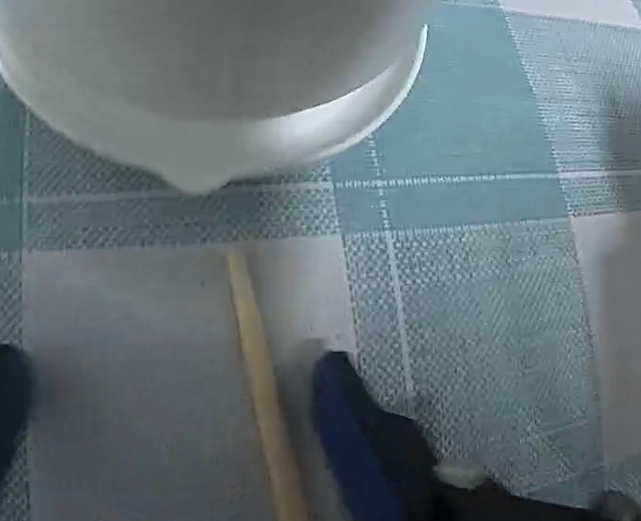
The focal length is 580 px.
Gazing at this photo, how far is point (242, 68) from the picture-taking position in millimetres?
92

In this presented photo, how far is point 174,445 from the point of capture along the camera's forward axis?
118 millimetres

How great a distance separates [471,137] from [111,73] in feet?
0.335

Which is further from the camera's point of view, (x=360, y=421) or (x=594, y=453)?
(x=594, y=453)

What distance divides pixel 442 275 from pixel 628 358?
7.0 centimetres

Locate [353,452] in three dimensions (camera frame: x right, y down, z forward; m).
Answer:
(0.007, 0.034, 0.099)

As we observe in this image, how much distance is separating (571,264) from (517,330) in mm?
28

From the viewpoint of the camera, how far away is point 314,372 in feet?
0.425

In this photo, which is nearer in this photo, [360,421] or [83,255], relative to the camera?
[360,421]

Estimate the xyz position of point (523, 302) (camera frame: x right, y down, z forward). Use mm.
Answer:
(55, 12, 149)

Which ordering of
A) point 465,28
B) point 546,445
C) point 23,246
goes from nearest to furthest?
point 23,246 → point 546,445 → point 465,28

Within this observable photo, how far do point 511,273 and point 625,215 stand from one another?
0.175 ft

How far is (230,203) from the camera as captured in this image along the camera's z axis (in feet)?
0.440

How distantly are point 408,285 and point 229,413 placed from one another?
5.2 centimetres

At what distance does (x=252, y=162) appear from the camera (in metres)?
0.122

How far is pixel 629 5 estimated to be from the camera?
0.646ft

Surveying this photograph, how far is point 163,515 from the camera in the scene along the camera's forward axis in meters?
0.114

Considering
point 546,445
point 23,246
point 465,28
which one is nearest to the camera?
point 23,246

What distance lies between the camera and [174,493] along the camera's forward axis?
11.6 centimetres

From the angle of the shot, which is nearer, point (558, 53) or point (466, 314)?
point (466, 314)

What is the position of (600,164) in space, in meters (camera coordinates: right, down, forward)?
(0.092, -0.028, 0.169)

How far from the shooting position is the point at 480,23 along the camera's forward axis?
0.559 ft

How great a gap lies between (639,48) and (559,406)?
0.139m
